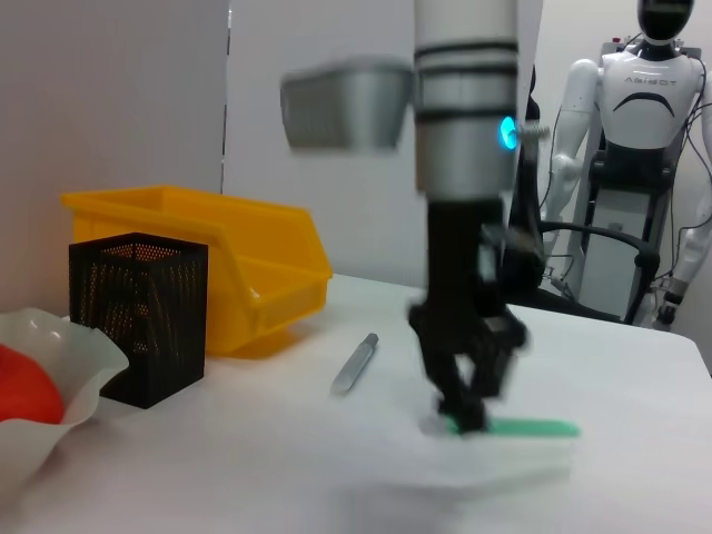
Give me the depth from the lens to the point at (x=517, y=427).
Around 48.8 cm
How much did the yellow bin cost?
Can't tell from the photo.
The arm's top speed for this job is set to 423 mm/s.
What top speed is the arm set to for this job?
423 mm/s
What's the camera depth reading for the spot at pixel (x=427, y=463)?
Around 44.5 cm
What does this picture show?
A blurry robot arm is handling a green object on a white table with a yellow bin, a black mesh holder, a grey pen-like object and a pale bowl with something red in it, while a white humanoid robot stands in the background.
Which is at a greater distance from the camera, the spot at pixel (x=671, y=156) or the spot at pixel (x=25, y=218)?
The spot at pixel (x=671, y=156)
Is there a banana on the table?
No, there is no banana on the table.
